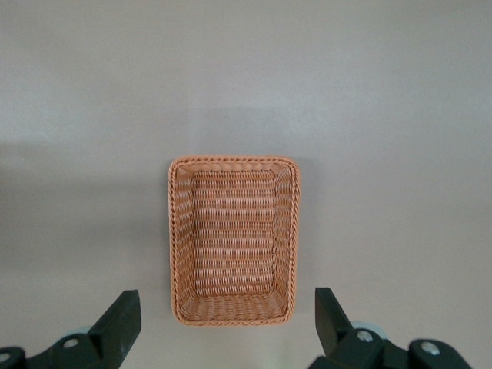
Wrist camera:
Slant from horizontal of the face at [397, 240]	0°
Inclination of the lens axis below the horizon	82°
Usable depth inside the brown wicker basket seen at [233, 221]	6.0 centimeters
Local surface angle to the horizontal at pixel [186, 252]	66°
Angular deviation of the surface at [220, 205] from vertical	88°
